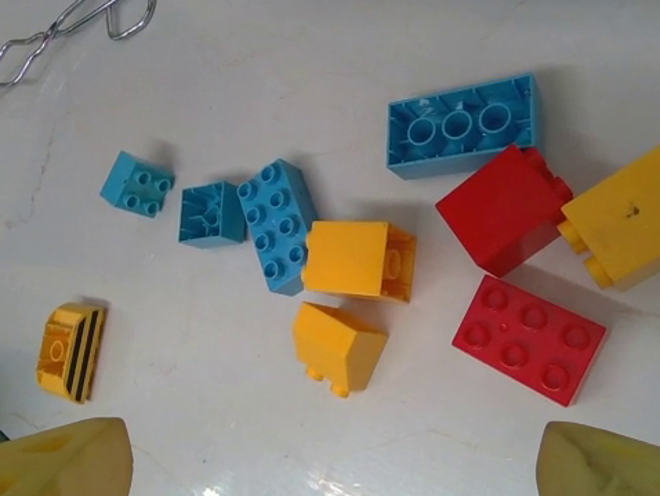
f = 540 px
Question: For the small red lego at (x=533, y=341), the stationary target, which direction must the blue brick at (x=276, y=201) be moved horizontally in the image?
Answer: right

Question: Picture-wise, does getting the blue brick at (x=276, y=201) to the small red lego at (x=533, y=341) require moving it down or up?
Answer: down

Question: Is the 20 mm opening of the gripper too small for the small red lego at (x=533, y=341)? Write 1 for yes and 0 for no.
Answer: 1

